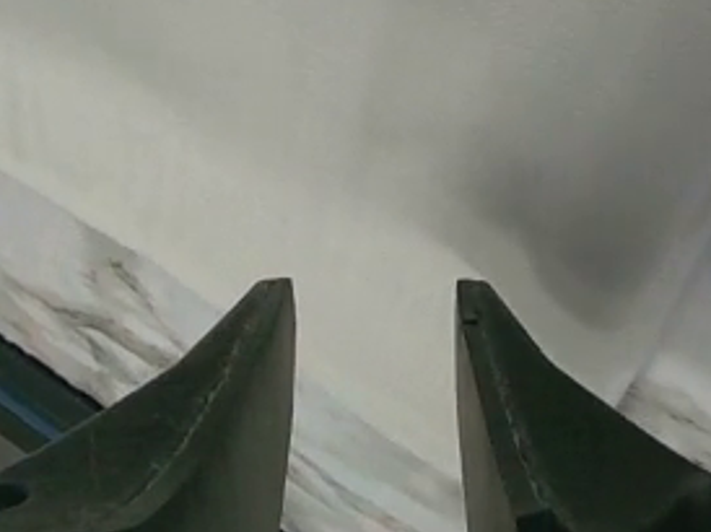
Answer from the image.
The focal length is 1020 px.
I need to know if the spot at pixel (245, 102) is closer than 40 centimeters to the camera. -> Yes
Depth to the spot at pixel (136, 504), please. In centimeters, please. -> 7.5 centimeters
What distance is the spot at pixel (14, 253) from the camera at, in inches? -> 12.6 inches
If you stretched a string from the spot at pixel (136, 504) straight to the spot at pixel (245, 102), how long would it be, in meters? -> 0.114 meters
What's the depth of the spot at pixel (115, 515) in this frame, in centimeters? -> 7.2 centimeters
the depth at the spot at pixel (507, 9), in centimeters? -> 12.9 centimeters
